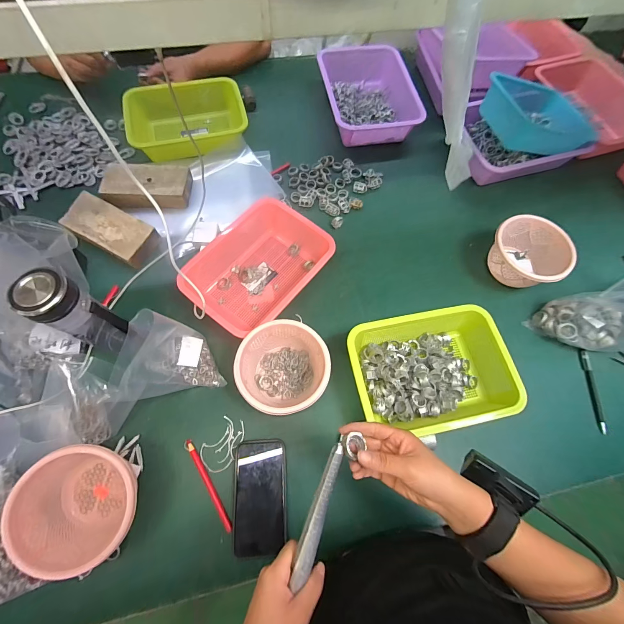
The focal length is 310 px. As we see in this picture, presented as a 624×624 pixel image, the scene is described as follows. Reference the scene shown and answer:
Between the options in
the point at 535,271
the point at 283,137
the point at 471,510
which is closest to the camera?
the point at 471,510

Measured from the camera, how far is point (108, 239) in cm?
61.2

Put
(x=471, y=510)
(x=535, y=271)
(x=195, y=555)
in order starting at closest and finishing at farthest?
(x=471, y=510), (x=195, y=555), (x=535, y=271)

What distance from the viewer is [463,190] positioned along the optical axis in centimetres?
74.8

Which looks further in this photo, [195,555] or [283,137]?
[283,137]

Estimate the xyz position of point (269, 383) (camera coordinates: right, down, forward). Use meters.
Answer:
(-0.076, 0.128, 0.551)

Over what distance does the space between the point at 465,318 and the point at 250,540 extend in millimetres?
508

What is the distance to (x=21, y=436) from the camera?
460mm

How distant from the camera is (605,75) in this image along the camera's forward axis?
796 mm

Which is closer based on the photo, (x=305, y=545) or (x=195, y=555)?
(x=305, y=545)

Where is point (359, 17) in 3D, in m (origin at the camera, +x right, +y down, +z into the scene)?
(0.040, -0.243, 0.254)

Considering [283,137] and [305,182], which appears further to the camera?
[283,137]

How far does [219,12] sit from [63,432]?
22.62 inches

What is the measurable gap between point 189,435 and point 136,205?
1.584ft

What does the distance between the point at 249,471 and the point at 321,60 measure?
92.7 centimetres

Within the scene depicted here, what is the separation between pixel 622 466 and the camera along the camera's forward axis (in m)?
0.521

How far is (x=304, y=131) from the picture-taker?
867mm

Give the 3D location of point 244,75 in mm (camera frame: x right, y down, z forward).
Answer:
(-186, -651, 848)

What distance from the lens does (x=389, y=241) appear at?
70.5 cm

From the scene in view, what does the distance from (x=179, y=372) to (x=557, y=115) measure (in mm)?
1024

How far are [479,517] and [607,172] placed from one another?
0.956 meters

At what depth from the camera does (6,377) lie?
0.477 metres

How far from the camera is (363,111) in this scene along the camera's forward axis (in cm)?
79.6
